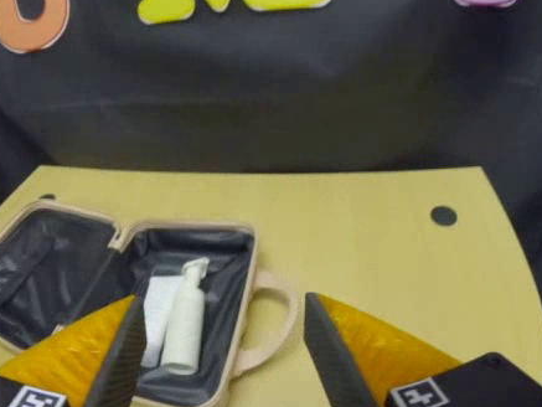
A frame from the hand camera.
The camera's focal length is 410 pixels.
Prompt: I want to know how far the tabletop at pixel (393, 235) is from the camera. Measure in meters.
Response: 0.693

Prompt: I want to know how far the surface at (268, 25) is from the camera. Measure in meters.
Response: 0.688

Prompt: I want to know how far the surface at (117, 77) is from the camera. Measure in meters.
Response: 0.804

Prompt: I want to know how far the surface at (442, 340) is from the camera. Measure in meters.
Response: 0.511

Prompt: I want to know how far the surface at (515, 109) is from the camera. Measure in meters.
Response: 0.728

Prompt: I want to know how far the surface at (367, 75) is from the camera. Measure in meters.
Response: 0.729

